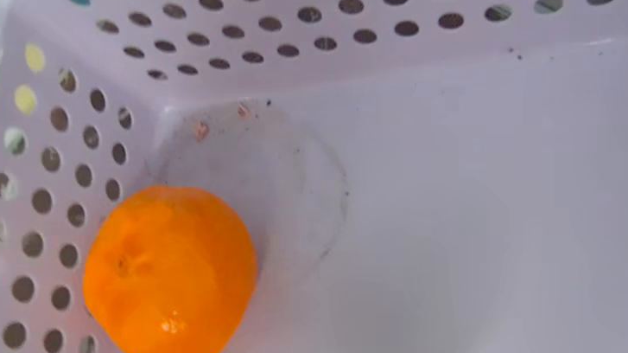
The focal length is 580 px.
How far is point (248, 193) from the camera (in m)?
0.234
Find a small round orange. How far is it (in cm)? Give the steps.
Location: (174, 258)
Endpoints: (100, 229), (240, 322)
Size in pixels = sqrt((240 - 100)^2 + (322 - 229)^2) = 168 px
Physical size ≈ 5.7 cm
Distance = focal length * physical size / size in pixels = 580 * 5.7 / 168 = 19.7 cm
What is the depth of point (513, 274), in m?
0.186
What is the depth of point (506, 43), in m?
0.199
